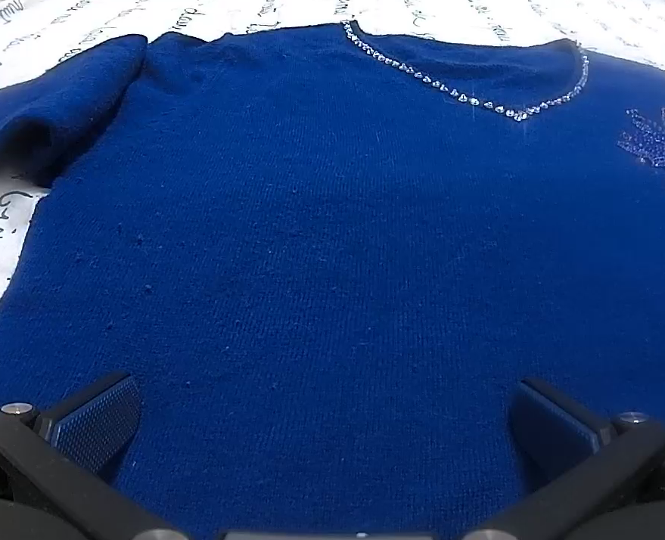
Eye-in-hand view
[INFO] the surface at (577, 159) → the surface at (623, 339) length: 117 millimeters
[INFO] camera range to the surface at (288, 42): 350 millimeters
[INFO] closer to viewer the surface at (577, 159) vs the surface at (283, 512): the surface at (283, 512)
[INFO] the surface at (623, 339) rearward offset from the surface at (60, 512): 94 millimeters
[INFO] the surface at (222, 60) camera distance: 324 millimeters
